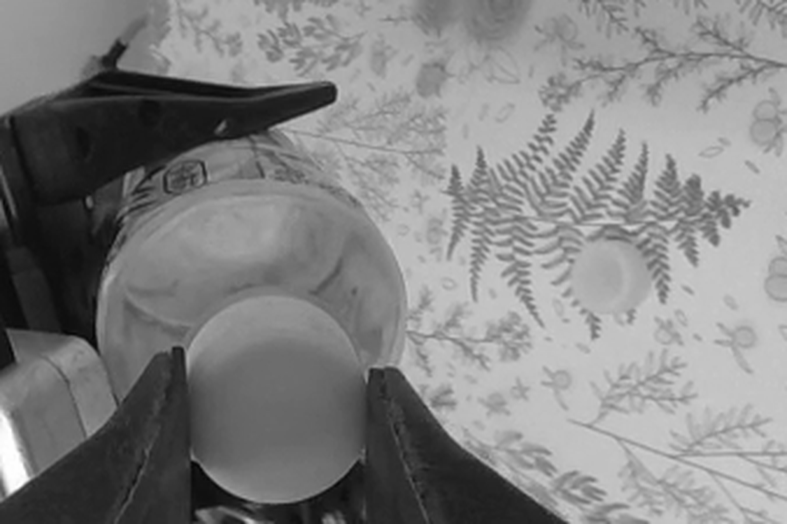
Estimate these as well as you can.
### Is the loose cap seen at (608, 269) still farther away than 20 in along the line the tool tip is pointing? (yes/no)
no

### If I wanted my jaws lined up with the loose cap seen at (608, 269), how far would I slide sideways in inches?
right 5.4

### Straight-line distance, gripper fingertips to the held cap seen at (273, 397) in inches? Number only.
0.4

